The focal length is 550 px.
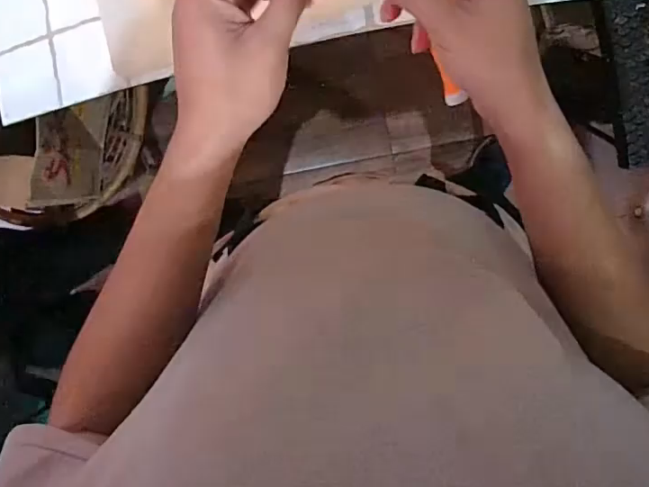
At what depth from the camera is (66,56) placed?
19.88 inches

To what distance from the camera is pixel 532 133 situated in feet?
0.982

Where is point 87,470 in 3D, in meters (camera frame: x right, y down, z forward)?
(-0.115, 0.115, 0.240)

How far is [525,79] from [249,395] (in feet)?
0.730

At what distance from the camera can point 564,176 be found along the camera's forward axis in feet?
1.005

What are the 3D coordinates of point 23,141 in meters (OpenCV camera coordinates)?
(-0.470, -0.154, 0.763)

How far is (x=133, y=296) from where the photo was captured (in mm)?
337

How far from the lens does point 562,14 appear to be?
1134 millimetres

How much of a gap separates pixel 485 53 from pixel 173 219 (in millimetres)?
206

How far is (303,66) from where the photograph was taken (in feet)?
4.788

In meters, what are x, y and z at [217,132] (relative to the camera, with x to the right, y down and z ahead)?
(-0.061, -0.063, 0.309)

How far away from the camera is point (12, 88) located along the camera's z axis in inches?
20.20

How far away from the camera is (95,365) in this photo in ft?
1.124

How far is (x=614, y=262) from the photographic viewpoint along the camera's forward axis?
1.058 feet
